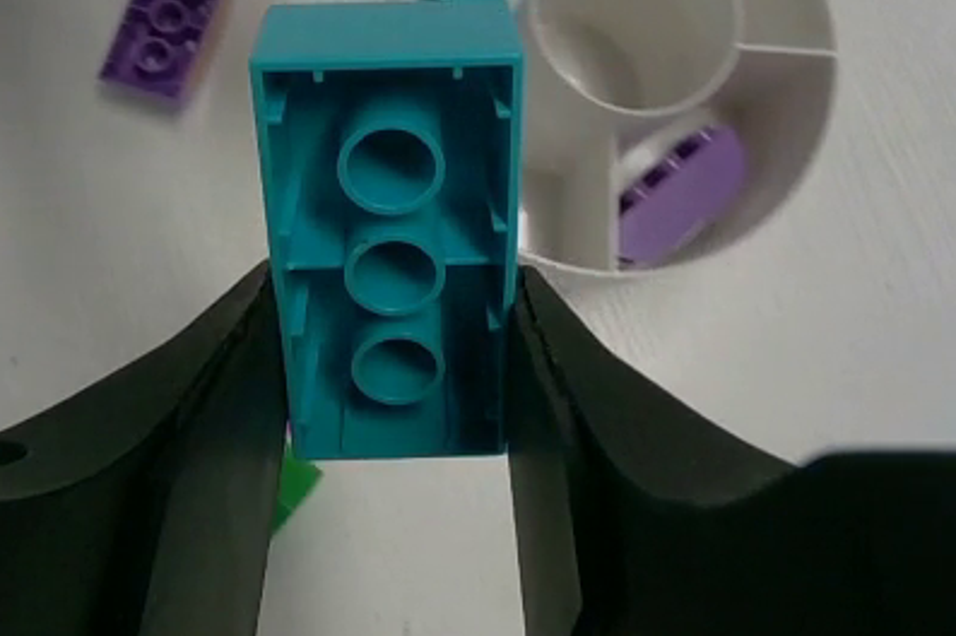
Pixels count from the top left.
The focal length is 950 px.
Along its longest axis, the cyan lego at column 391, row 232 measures six centimetres.
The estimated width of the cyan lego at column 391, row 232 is three centimetres.
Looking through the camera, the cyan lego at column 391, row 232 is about twelve centimetres away.
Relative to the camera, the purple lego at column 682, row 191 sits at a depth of thirty-two centimetres.
